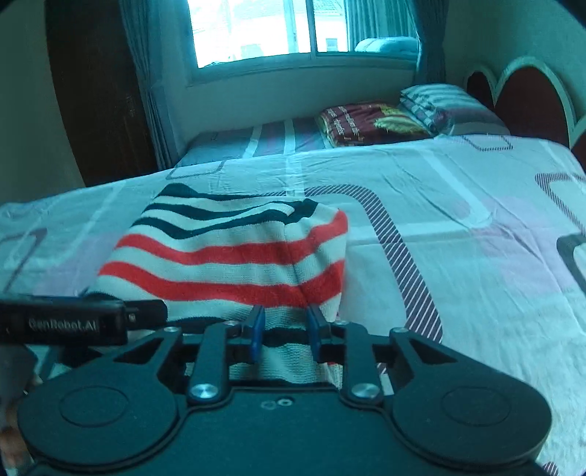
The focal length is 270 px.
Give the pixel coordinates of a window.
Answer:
(286,29)

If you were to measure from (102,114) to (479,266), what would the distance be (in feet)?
7.726

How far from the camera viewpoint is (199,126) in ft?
5.562

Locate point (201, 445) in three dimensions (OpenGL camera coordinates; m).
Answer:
(-0.017, -0.037, -0.041)

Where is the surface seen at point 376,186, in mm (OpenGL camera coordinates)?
(113, 84, -338)

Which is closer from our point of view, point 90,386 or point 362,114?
point 90,386

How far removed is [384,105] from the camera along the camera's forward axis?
4.504ft

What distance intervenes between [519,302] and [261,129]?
67.58 inches

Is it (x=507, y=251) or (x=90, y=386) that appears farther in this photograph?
(x=507, y=251)

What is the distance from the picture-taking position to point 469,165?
357mm

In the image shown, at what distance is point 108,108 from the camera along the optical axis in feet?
4.978

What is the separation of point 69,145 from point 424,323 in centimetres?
266.4

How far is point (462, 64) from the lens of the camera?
1.324 meters

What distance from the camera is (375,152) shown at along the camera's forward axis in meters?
0.420

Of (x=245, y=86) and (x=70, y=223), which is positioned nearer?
(x=70, y=223)

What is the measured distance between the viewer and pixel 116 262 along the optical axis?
0.628 ft

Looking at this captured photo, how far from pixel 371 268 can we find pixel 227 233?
0.128 meters

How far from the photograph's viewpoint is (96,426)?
0.037 meters
